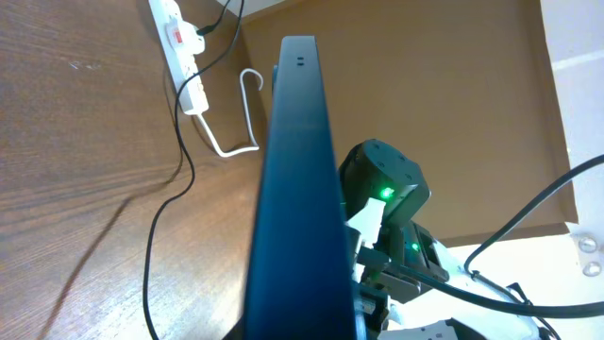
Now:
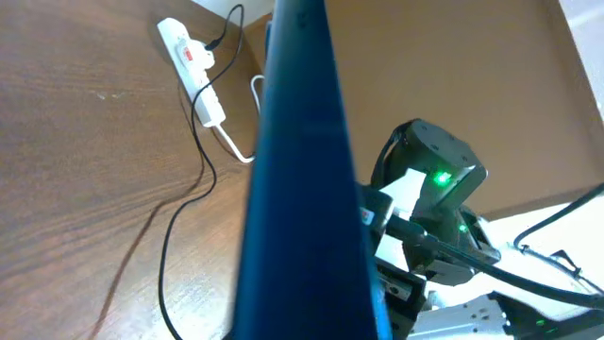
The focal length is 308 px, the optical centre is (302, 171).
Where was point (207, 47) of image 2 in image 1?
[199, 32]
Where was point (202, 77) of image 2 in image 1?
[190, 63]
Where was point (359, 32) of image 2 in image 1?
[356, 42]
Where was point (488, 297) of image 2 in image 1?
[446, 322]
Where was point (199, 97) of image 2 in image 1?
[185, 86]
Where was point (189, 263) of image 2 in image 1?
[148, 257]
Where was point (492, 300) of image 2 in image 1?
[449, 326]
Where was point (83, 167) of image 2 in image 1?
[41, 141]
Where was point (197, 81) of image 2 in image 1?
[184, 66]
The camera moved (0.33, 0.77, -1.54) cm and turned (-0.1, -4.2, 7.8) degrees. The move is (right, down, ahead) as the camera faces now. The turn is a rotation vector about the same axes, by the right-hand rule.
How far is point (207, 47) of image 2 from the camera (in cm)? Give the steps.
Match in image 1: (199, 32)
Lens distortion: small
Without the rotation = (199, 32) rotated by (0.1, 4.2, -7.8) degrees = (206, 48)
Shift in x = 206 - 207 = -1 px, too small to triangulate
Estimated depth ≈ 61.1 cm
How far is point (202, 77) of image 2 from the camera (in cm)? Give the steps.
Match in image 1: (190, 63)
Lens distortion: small
Without the rotation = (190, 63) rotated by (0.1, 4.2, -7.8) degrees = (202, 79)
Shift in y = 79 - 77 = 2 px, too small to triangulate
Estimated depth ≈ 58.2 cm
